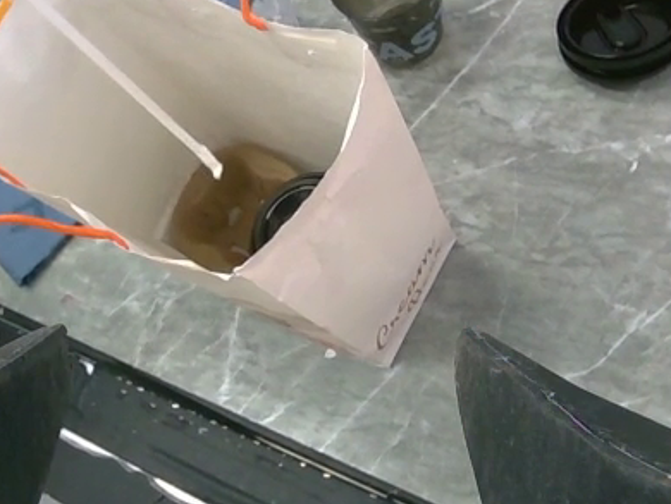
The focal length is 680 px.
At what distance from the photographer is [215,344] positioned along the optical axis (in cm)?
56.5

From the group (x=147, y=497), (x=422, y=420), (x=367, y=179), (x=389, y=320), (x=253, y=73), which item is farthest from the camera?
(x=147, y=497)

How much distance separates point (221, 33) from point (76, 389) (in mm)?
373

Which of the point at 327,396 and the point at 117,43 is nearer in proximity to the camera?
the point at 117,43

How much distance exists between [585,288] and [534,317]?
0.135ft

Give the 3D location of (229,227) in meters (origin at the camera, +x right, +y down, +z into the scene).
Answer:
(-0.091, -0.020, 0.577)

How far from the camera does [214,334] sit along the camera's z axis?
22.37 inches

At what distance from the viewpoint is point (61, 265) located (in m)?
0.637

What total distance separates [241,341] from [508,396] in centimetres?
45.8

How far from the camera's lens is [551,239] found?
513mm

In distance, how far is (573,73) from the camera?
1.794ft

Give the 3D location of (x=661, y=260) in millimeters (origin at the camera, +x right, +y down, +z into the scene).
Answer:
(227, 6, 487)

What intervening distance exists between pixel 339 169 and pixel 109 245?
0.396 m

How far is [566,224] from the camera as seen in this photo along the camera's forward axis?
0.513 metres

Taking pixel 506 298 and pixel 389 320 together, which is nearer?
pixel 389 320

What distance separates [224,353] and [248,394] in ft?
0.136

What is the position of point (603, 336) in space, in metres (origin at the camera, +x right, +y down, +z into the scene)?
(0.185, 0.059, 0.483)

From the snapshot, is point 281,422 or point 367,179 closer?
point 367,179

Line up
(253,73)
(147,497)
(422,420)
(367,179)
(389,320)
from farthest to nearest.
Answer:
(147,497)
(422,420)
(389,320)
(253,73)
(367,179)

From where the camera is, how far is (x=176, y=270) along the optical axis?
0.307 m

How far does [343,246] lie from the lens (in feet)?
1.120

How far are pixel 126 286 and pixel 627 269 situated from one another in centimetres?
41.5

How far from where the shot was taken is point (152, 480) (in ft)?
1.773
